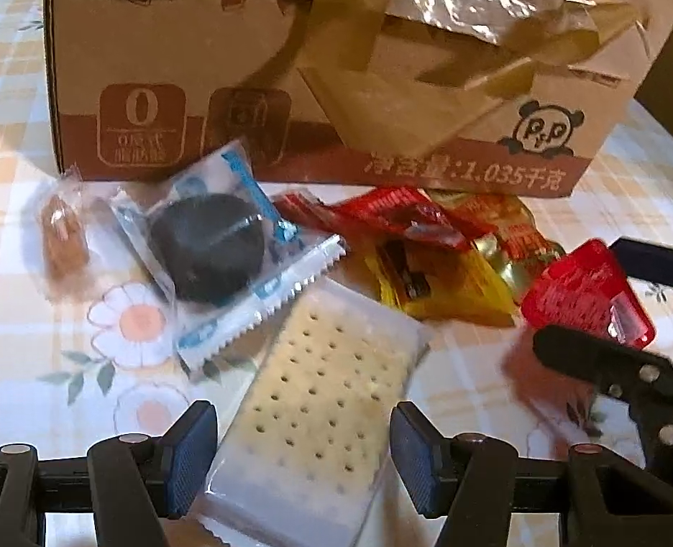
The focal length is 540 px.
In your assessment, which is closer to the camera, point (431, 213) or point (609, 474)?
point (609, 474)

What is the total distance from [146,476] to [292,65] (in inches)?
6.49

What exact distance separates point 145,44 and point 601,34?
0.577 feet

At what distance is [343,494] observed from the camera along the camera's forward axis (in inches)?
5.68

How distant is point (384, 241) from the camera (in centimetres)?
23.0

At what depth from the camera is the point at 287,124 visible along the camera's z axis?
224 mm

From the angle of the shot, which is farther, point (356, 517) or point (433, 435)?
point (356, 517)

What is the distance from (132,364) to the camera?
0.173 meters

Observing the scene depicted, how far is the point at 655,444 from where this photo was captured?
0.129m

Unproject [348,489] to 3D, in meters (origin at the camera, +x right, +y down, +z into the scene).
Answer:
(0.004, 0.062, 0.145)

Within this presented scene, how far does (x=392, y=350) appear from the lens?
0.605 feet

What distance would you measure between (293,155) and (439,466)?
0.170 meters

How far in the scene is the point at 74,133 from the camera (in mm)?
198

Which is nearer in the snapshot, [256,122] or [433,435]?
[433,435]

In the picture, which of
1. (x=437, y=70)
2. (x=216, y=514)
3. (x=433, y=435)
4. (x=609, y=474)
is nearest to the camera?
(x=609, y=474)

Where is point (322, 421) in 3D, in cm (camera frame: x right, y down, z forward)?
(-0.4, 4.5, 15.8)

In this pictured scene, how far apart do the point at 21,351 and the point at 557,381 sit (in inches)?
8.45

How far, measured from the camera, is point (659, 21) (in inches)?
8.49

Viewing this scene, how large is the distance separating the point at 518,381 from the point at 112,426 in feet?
0.518

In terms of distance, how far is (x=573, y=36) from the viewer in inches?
7.74

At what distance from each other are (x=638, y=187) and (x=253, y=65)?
0.314 metres

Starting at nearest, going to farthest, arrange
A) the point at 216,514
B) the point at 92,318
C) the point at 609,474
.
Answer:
the point at 609,474 < the point at 216,514 < the point at 92,318

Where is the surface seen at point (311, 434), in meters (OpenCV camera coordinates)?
(-0.007, 0.048, 0.154)
